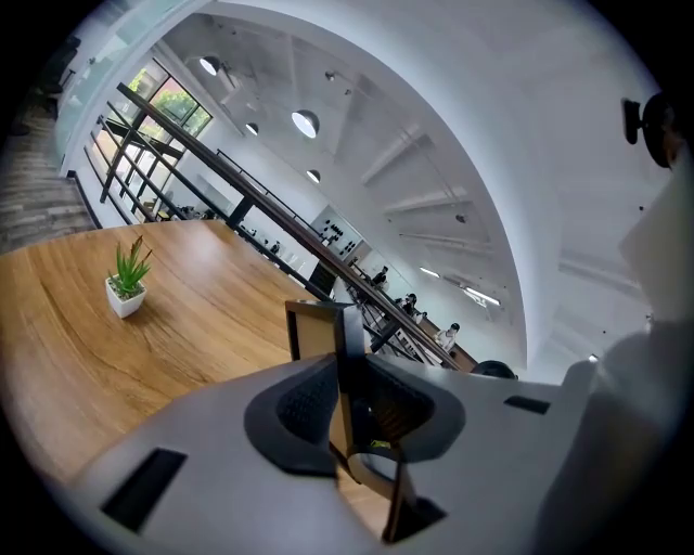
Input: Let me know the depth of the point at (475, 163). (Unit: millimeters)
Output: about 851 mm
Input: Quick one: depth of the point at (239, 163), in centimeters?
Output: about 435.3 cm
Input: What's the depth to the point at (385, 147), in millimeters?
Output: about 3087 mm
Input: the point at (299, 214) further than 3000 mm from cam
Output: yes
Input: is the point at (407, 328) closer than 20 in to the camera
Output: no
